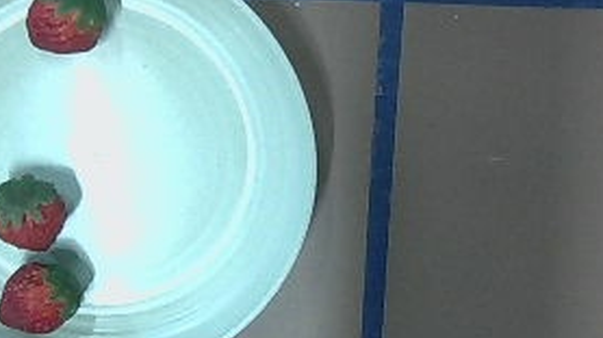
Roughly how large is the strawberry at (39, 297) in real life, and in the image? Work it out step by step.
Actual size ≈ 3.2 cm
Edges: (5, 288), (76, 308)
Size in pixels = √((76 − 5)² + (308 − 288)²) = 74 px
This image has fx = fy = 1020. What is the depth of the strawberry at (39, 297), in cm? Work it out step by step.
Distance from the camera = focal length × actual size / size in pixels = 1020 × 3.2 / 74 = 44.1 cm
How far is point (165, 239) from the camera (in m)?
0.455
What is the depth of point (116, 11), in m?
0.430
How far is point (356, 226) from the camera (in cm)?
46.0
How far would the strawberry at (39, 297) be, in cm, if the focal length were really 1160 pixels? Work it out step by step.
Distance from the camera = focal length × actual size / size in pixels = 1160 × 3.2 / 74 = 50.2 cm
